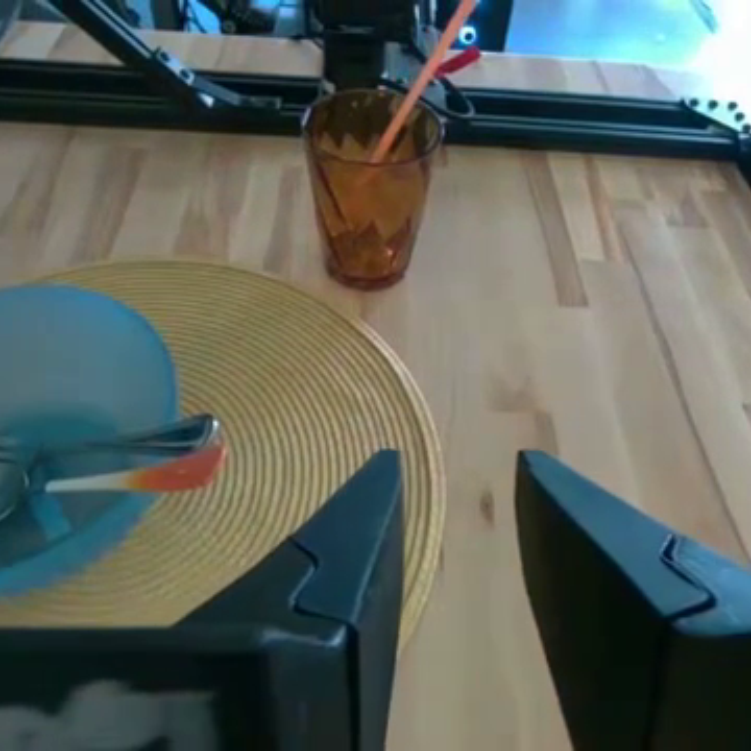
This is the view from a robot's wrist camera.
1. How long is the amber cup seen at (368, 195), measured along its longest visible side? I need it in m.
It measures roughly 0.129 meters.
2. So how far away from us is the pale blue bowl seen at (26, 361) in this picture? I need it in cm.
Maybe 37.6 centimeters.
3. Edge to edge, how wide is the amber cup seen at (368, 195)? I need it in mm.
75 millimeters or so.
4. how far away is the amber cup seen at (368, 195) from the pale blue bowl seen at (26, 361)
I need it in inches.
Close to 8.6 inches.
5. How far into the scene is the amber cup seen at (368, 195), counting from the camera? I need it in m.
0.420 meters from the camera.
